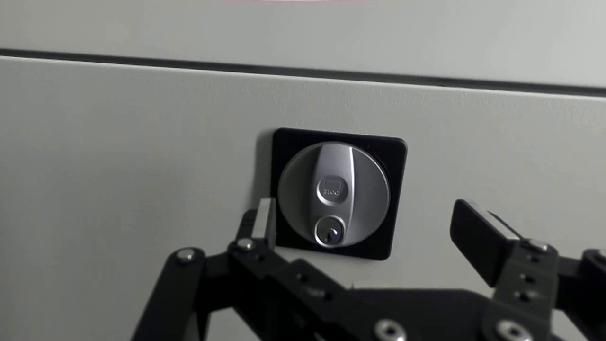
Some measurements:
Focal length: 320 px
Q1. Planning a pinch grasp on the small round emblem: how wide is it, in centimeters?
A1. 1.9 centimetres

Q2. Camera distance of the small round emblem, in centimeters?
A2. 21.9 centimetres

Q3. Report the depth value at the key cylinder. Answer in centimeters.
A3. 22.3 centimetres

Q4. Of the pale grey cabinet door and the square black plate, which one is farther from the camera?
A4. The pale grey cabinet door

